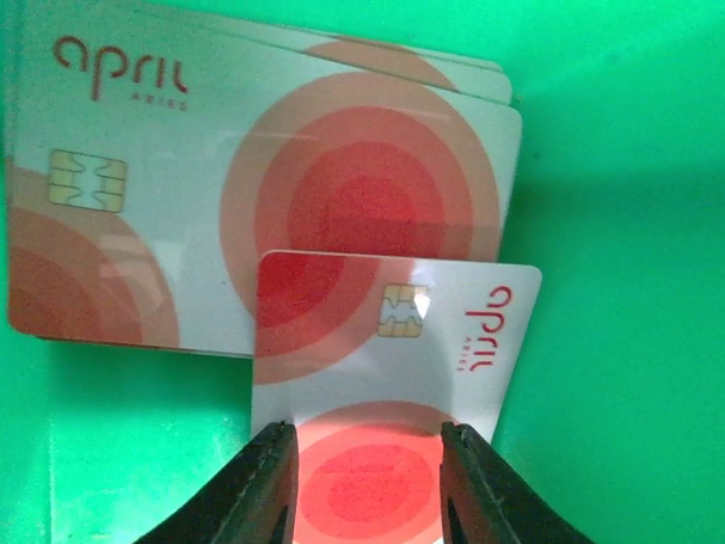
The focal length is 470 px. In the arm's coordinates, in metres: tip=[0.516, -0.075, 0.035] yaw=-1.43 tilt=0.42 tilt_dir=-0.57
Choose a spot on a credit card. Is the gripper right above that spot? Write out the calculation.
Credit card: pixel (394, 396)
Where the gripper would land: (363, 438)
Gap right in the picture ≈ 0.005 m
Gap up in the picture ≈ 0.009 m
Picture right, in the arm's axes = (cos(yaw), sin(yaw)) = (cos(-1.43), sin(-1.43)) = (0.140, -0.990)
Picture up, in the arm's axes = (-sin(yaw), cos(yaw)) = (0.990, 0.140)
Move = gap right × picture right + gap up × picture up = 0.005 × (0.140, -0.990) + 0.009 × (0.990, 0.140) = (0.010, -0.004) m
New position = tip + move = (0.516, -0.075) + (0.010, -0.004) = (0.526, -0.079) m
Length of the move = √(0.010² + (-0.004)²) = 0.011 m
Lined up (within 0.02 m)? 0.011 < 0.02, so yes
